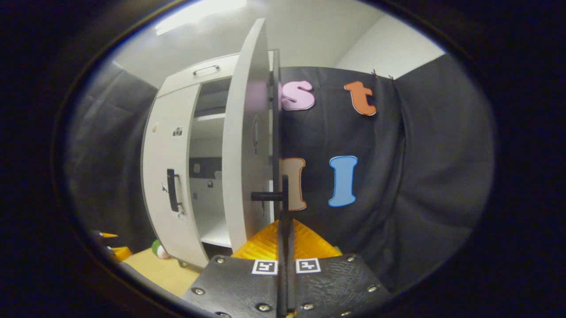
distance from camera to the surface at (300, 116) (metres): 0.672
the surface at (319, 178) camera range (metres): 0.670
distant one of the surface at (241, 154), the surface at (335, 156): surface at (335, 156)
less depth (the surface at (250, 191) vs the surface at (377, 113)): surface at (250, 191)
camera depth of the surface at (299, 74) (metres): 0.697
